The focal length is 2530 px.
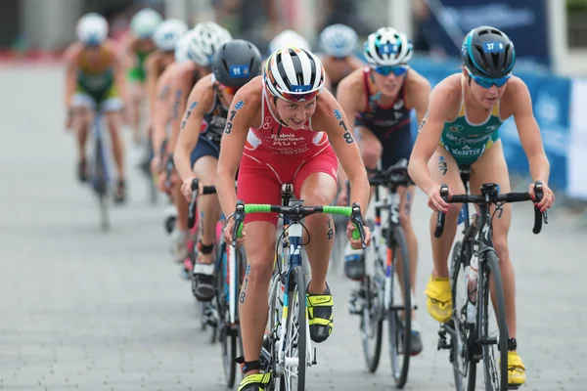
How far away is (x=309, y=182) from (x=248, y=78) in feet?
7.12

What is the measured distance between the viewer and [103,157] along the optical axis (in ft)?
95.7

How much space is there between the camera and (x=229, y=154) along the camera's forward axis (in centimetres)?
1301

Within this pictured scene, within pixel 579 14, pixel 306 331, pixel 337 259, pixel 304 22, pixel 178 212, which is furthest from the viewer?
pixel 304 22

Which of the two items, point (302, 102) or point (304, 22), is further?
point (304, 22)

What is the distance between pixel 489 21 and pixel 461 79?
2619 centimetres

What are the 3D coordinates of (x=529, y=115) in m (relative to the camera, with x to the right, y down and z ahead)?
(1.30, -0.44, 13.94)

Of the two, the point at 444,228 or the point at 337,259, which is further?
the point at 337,259

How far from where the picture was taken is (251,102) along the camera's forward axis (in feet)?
42.8

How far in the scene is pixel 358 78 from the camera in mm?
17234

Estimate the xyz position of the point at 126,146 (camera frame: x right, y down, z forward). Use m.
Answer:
(-3.27, -0.97, 49.53)

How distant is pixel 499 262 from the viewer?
1383cm

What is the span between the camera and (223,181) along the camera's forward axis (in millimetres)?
13031

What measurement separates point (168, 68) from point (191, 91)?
206 inches

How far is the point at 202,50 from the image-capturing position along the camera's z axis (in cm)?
1798

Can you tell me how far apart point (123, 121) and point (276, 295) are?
17.2 meters

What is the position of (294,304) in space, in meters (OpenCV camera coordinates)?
(0.01, 0.54, 12.58)

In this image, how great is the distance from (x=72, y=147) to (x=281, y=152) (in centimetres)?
3707

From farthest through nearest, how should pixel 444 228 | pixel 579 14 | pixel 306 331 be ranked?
pixel 579 14, pixel 444 228, pixel 306 331

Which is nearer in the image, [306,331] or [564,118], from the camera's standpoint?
[306,331]

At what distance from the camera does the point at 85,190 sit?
3756cm

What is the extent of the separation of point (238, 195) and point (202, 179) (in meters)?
2.96

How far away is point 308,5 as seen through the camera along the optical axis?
70687 millimetres
